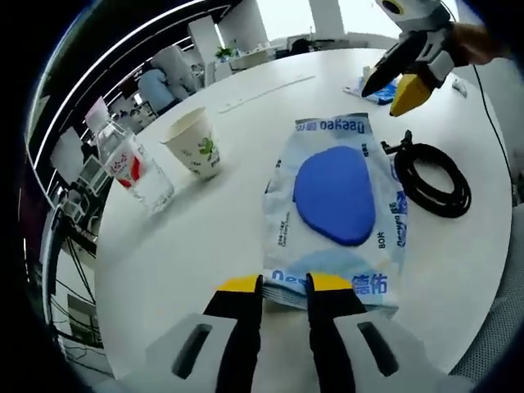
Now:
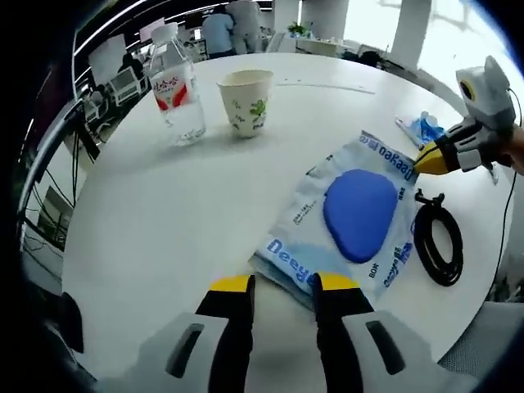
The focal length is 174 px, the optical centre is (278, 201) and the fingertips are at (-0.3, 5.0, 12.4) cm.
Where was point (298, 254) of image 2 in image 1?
[302, 271]
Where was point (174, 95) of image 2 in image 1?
[130, 170]
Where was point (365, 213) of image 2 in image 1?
[342, 191]
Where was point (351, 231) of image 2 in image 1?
[337, 219]
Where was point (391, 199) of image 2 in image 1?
[358, 161]
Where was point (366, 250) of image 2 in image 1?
[363, 226]
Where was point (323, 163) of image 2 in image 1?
[276, 172]
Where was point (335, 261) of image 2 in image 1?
[337, 256]
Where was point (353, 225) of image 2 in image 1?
[335, 212]
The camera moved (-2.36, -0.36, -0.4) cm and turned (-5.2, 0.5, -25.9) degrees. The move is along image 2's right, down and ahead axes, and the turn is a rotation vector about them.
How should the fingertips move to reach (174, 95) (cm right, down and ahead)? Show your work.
Match in image 1: (130, 170)
Lens distortion: too large to triangulate
Depth by eye ≈ 14.6 cm
Right of the camera ≈ -12.1 cm
Down from the camera ≈ -12.3 cm
Offset = (right, down, depth) - fingertips = (-12.1, -12.3, 14.6) - (-0.3, 5.0, 12.4) = (-11.8, -17.3, 2.2) cm
Would closing now pinch that exact spot? no
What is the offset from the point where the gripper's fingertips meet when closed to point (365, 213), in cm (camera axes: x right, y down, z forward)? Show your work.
Match in image 1: (342, 191)
Lens distortion: too large to triangulate
Depth by eye ≈ 15.0 cm
Right of the camera ≈ 8.2 cm
Down from the camera ≈ 1.1 cm
Offset = (right, down, depth) - fingertips = (8.2, 1.1, 15.0) - (-0.3, 5.0, 12.4) = (8.5, -3.9, 2.6) cm
Would closing now pinch that exact spot? no
